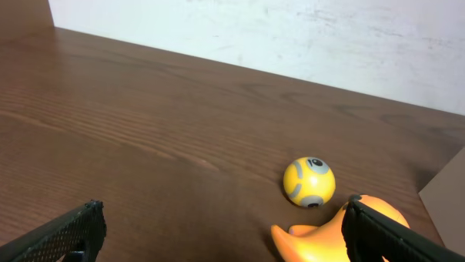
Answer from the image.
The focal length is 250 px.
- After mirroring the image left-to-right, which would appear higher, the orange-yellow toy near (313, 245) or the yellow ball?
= the yellow ball
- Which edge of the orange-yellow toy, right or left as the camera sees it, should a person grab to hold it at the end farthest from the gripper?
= right
